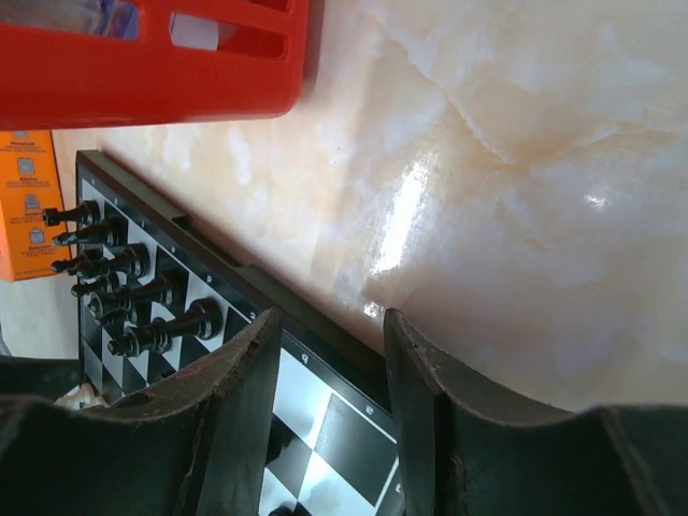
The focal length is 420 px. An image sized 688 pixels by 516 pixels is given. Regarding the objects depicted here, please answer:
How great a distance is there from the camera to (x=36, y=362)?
34.7cm

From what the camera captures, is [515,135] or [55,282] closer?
[515,135]

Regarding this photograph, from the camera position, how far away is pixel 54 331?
0.424 m

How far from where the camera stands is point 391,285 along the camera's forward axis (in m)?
0.149

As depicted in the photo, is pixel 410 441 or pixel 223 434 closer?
pixel 223 434

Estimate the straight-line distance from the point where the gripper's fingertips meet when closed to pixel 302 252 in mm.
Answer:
38

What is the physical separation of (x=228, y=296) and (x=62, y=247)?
0.802ft

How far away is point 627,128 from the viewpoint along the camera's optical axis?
0.322 ft

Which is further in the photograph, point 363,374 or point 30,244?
point 30,244

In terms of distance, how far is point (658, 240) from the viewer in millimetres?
98

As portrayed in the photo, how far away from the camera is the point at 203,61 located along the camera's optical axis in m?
0.111

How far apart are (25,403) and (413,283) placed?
0.120 metres

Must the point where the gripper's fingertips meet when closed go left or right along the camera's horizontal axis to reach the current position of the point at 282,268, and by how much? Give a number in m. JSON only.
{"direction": "left", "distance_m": 0.023}

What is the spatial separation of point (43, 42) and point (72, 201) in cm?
29.2

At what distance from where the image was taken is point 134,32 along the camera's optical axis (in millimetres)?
96

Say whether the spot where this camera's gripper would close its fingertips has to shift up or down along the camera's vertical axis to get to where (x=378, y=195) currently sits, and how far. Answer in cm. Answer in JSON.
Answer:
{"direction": "up", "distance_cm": 4.3}

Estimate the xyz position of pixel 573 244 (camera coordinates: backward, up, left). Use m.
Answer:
(-0.110, 0.004, -0.060)

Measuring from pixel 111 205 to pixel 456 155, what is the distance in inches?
8.00

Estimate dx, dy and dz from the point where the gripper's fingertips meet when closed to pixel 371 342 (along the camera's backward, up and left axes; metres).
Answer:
(-0.011, -0.010, -0.014)

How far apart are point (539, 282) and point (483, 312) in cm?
1.9

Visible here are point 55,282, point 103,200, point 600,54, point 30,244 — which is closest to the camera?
point 600,54

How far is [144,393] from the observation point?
0.253 ft

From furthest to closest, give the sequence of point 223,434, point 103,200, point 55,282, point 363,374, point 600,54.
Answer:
point 55,282
point 103,200
point 363,374
point 600,54
point 223,434

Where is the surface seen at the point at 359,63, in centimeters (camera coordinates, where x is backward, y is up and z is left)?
(-14.1, 6.7, -0.5)

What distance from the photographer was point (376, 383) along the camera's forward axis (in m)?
0.146

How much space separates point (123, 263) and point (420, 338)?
0.579 ft

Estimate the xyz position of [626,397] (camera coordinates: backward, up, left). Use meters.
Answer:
(-0.108, -0.035, -0.073)
